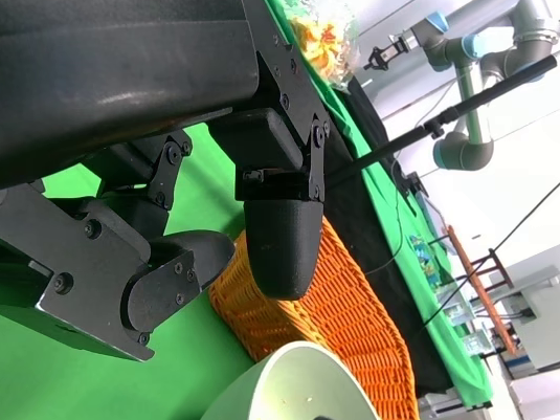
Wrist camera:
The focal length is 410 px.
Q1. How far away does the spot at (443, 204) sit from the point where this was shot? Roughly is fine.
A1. About 2104 millimeters.

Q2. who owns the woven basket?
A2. Can't tell from the photo.

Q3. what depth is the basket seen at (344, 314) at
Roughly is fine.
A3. Around 500 millimeters.

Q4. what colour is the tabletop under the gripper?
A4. Bright green.

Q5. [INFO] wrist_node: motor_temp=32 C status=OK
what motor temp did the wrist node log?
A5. 32 C

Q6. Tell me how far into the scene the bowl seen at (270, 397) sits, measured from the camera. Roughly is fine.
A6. Looks like 328 millimeters.

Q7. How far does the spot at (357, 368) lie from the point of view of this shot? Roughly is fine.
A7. I'd estimate 489 millimeters.

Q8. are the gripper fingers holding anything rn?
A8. No, the gripper fingers look empty.

